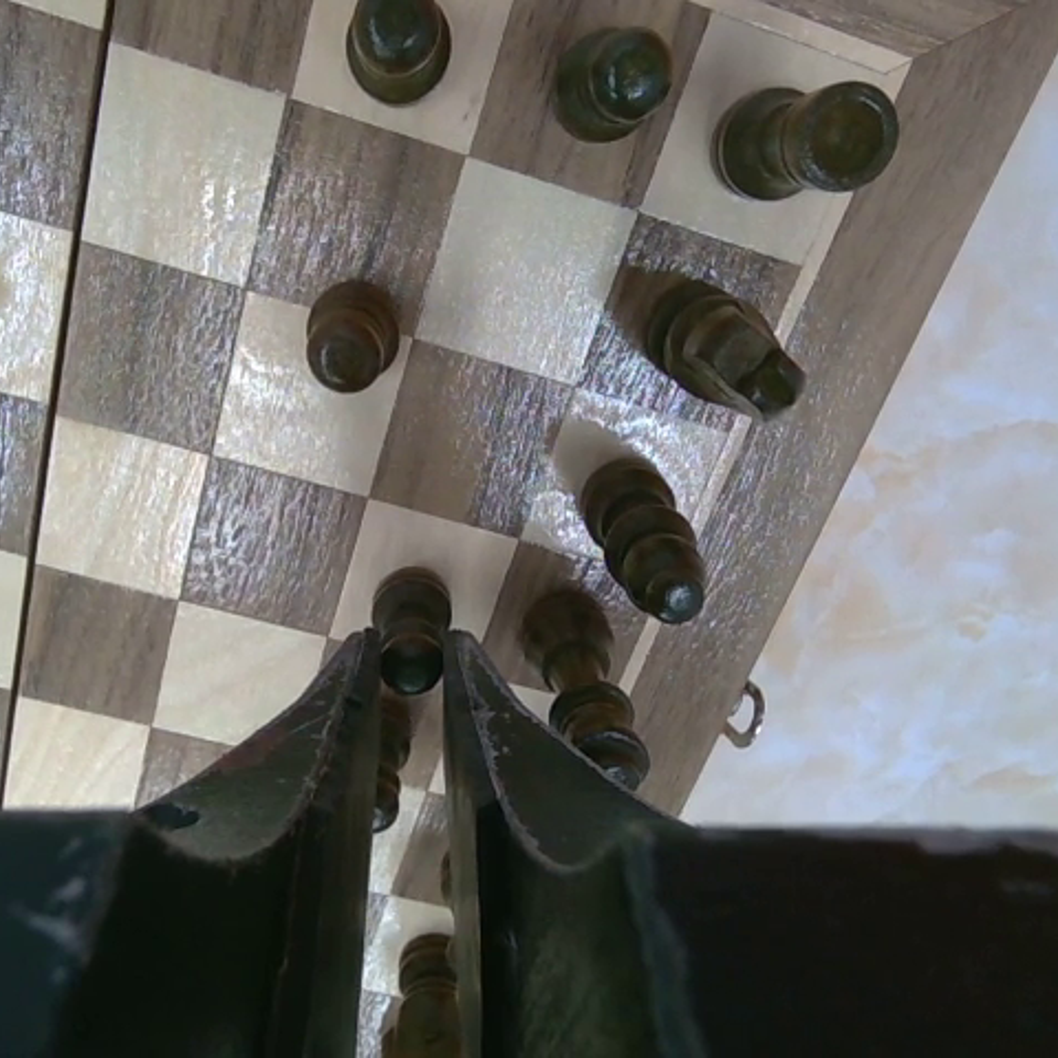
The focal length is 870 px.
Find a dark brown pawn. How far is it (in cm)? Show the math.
Position in the image: (646, 541)
Opposite edges: (606, 563), (687, 523)
Size in pixels = sqrt((687 - 606)**2 + (563 - 523)**2) = 90 px
Physical size ~ 1.4 cm
Depth = focal length * physical size / size in pixels = 870 * 1.4 / 90 = 13.5 cm
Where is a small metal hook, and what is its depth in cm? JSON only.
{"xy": [750, 732], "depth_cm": 18.5}
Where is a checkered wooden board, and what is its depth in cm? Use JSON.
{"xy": [65, 530], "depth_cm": 16.2}
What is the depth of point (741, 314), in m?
0.121
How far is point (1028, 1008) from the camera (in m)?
0.030
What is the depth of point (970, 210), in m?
0.143
